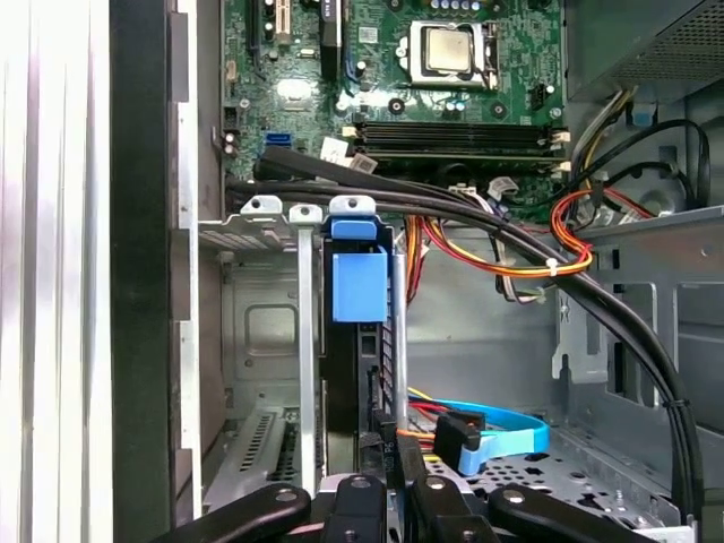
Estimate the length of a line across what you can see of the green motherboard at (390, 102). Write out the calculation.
Physical size ≈ 24.3 cm
Edges: (224, 102), (562, 102)
Size in pixels = 562 - 224 = 338 px
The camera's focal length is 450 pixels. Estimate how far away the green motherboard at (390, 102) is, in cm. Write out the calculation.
Distance from the camera = focal length * physical size / size in pixels = 450 * 24.3 / 338 = 32.4 cm
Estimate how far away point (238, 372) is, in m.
0.31
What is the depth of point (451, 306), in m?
0.33
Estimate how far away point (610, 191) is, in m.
0.28
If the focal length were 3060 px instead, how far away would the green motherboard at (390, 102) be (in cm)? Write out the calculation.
Distance from the camera = focal length * physical size / size in pixels = 3060 * 24.3 / 338 = 220.0 cm
